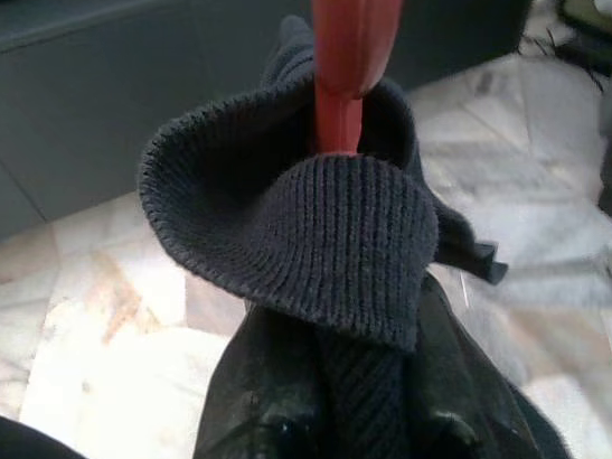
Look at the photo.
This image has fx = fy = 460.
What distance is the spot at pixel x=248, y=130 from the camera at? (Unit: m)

roughly 0.074 m

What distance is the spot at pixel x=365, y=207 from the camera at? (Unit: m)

roughly 0.062 m

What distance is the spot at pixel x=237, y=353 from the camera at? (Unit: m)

roughly 0.065 m

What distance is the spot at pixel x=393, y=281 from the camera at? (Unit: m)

roughly 0.061 m

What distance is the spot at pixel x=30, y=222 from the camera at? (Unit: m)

roughly 0.867 m

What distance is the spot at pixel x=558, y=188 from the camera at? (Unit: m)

roughly 1.117 m

